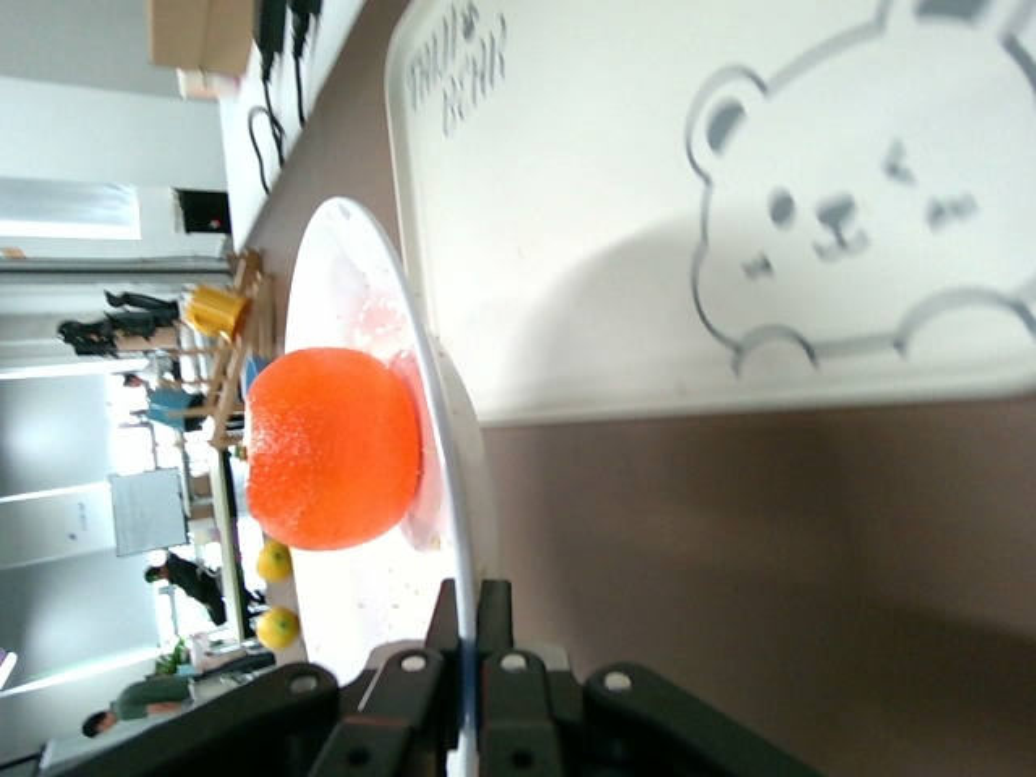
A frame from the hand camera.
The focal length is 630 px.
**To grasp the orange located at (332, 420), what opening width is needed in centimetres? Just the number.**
5.4

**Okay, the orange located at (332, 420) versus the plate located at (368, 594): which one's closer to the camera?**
orange

